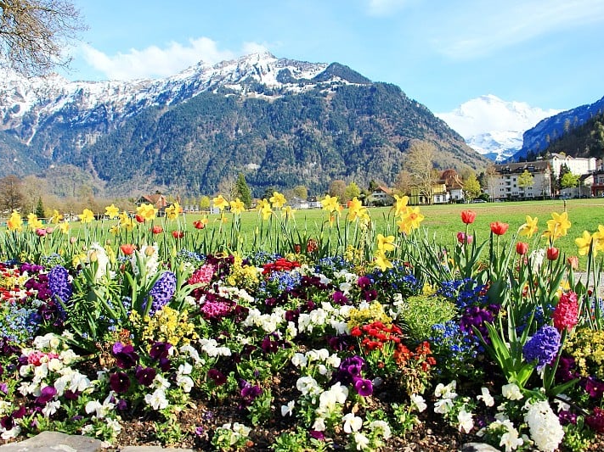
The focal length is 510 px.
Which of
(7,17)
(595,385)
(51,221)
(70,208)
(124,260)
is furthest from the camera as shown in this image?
(70,208)

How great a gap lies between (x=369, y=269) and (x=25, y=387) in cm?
304

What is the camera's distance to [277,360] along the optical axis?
11.1ft

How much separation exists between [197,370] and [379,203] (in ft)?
224

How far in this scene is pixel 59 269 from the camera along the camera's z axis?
13.9 ft

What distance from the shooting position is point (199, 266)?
18.9ft

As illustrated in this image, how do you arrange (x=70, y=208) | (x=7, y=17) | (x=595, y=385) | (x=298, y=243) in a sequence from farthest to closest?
(x=70, y=208), (x=7, y=17), (x=298, y=243), (x=595, y=385)

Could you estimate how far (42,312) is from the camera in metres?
4.10

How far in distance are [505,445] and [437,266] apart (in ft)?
6.41

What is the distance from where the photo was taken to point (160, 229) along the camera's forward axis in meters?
7.49

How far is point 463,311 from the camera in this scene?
3597 millimetres

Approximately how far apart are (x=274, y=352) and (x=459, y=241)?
2.13 m

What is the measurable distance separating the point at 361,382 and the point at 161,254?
3.87 metres

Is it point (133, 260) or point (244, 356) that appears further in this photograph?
point (133, 260)

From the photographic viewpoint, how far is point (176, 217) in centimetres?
685

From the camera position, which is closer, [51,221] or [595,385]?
[595,385]

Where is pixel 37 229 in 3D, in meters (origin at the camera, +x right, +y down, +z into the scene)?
(-3.93, 0.05, 7.56)

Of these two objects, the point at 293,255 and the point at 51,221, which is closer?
the point at 293,255

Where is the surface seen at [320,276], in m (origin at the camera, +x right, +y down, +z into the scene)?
(0.18, 0.48, 4.78)

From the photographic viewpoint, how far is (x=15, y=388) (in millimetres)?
3557

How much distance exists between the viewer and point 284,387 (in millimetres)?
3286

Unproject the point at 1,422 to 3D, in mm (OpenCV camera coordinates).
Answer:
(-1860, 1219, 3146)

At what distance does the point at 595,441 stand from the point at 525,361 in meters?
0.51
